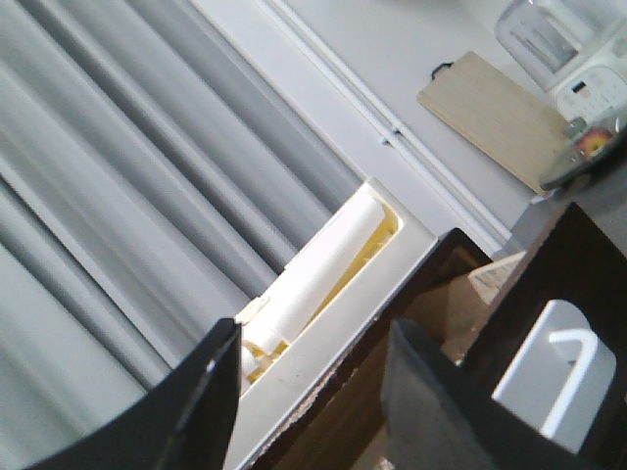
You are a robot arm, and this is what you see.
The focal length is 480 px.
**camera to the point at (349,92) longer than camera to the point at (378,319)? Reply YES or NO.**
YES.

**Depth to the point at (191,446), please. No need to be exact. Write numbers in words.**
Seven centimetres.

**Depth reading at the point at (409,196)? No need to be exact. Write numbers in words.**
One hundred twenty centimetres.

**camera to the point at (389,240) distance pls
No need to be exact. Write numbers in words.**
Thirty-seven centimetres.

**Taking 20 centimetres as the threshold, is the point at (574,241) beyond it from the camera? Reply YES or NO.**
YES.

